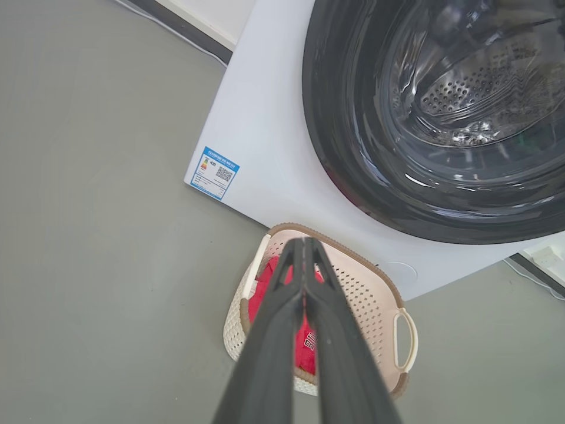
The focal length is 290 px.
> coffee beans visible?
No
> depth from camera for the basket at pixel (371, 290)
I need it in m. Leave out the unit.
0.555
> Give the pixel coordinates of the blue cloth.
No blue cloth in this image
